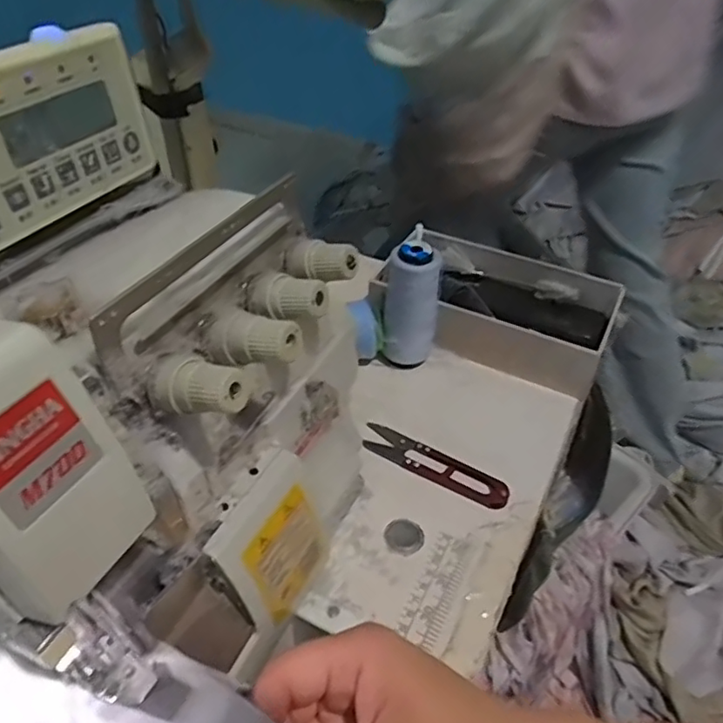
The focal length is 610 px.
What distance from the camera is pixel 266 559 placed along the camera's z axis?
1.006ft

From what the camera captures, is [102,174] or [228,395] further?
[102,174]

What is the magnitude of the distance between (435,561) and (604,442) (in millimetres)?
235

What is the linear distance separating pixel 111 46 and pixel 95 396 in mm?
177

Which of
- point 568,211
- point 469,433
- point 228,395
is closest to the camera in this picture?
point 228,395

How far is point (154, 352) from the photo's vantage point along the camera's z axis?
0.24 m

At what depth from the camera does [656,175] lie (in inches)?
39.93

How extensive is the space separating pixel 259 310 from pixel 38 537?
13.1 centimetres

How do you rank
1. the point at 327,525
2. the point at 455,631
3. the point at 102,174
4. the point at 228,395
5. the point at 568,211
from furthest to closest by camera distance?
1. the point at 568,211
2. the point at 327,525
3. the point at 455,631
4. the point at 102,174
5. the point at 228,395

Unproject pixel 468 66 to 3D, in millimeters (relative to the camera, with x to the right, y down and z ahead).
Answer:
(137, -378, 779)

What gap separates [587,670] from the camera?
106.8cm

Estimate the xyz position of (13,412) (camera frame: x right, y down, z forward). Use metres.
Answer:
(-0.098, 0.014, 0.172)

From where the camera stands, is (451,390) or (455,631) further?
(451,390)

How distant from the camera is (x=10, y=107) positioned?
0.25 metres

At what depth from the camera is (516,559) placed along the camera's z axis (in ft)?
1.31

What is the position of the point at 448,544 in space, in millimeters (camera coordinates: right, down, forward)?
(58, 123, 408)

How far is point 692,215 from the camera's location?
1.44m

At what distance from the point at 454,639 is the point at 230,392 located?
0.23m

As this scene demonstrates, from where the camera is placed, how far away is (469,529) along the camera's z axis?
41.9 centimetres

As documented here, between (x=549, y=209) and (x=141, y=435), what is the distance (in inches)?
62.29

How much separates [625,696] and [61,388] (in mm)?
1166

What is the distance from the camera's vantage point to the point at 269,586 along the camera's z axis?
1.020 feet

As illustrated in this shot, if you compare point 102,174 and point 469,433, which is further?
point 469,433
